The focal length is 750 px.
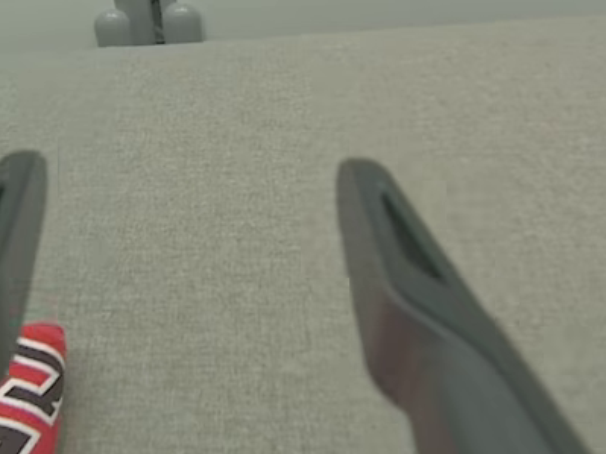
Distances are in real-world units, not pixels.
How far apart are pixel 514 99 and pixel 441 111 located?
0.038 meters

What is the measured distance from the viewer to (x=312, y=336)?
0.274m

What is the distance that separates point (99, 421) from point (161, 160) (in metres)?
0.138

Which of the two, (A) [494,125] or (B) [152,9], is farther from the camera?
(B) [152,9]

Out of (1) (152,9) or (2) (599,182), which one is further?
(1) (152,9)

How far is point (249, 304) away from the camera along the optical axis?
11.15 inches

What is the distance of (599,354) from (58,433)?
0.184 m

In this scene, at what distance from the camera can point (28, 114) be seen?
384 millimetres

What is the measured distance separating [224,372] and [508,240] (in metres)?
0.125

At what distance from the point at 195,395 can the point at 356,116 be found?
17.4cm

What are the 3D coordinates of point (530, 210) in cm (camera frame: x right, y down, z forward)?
(9.2, -0.8, 32.2)

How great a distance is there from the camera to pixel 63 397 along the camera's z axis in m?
0.255

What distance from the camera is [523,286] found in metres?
0.293

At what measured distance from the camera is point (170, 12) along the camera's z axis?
0.721 meters

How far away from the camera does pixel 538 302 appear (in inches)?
11.31

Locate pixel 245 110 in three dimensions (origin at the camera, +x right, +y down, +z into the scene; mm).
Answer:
(-30, -61, 381)

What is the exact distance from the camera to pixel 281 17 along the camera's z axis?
0.732m

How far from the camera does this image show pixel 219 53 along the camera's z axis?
1.436 ft

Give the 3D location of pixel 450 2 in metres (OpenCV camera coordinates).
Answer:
(0.141, -0.217, 0.720)

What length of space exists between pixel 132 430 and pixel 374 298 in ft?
0.585
